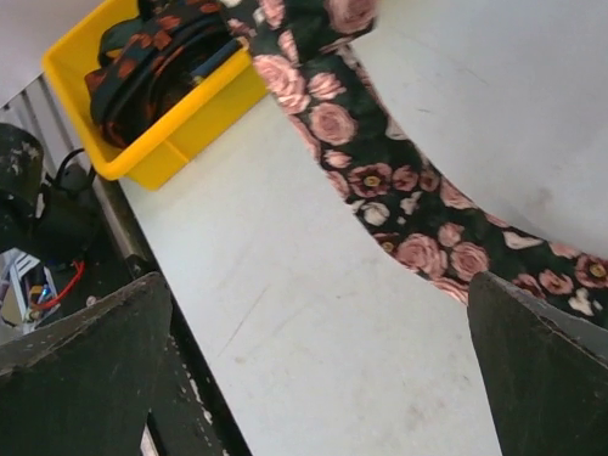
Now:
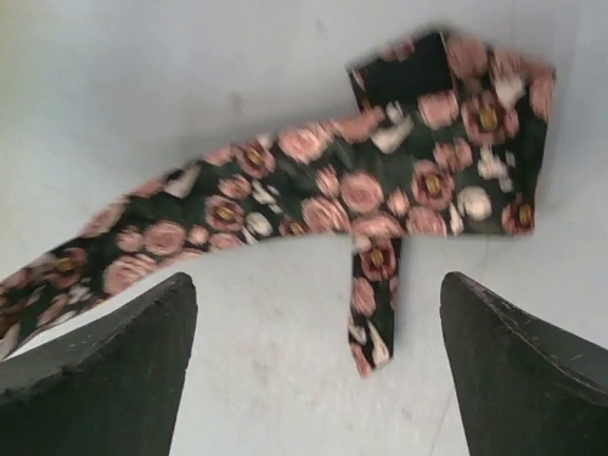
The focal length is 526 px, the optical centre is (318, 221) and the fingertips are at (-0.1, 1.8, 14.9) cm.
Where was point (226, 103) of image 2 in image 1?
[535, 192]
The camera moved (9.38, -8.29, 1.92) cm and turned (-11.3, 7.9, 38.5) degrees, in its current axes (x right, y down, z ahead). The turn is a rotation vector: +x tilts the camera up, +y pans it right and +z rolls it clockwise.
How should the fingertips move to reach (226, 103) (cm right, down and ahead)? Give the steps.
Same point in image 1: (535, 192)
Lens distortion: small
Corrected for the turn = (535, 192) rotated by (11.3, -7.9, -38.5) degrees = (369, -13)
Disparity in x = 369 - 226 = 143 px
Pixels from centre = 369 - 318 = 51 px
Depth = (focal length * move right - pixels from centre * move ahead) / disparity = (526 * 9.38 - 51 * 1.92) / 143 = (4933.88 - 97.92) / 143 = 4835.96 / 143 = 33.8 cm
Right of the camera = (x - centre x) * depth / focal length = (226 - 318) * 33.8 / 526 = -5.9 cm
Down from the camera = (y - centre y) * depth / focal length = (103 - 221) * 33.8 / 526 = -7.6 cm
Offset = (right, down, depth) - fingertips = (-5.9, -7.6, 33.8) - (-0.1, 1.8, 14.9) = (-5.8, -9.4, 18.9) cm
Between the fingers? no
